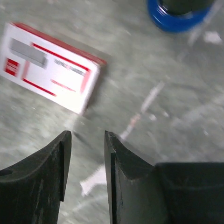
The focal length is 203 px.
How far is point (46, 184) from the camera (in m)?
0.077
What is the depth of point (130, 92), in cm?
14.0
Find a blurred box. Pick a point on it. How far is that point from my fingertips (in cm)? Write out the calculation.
Where the fingertips would meet: pixel (87, 136), depth ≈ 14.9 cm
Blurred box: pixel (50, 68), depth ≈ 13.2 cm
Forward = object depth - fingertip depth = 13.2 - 14.9 = -1.7 cm
Right of the fingertips ≈ -2.4 cm
Down from the fingertips ≈ -4.7 cm
Distance = √(forward² + right² + down²) = √((-1.7)² + (-2.4)² + (-4.7)²) = 5.5 cm
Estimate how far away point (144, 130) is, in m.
0.145
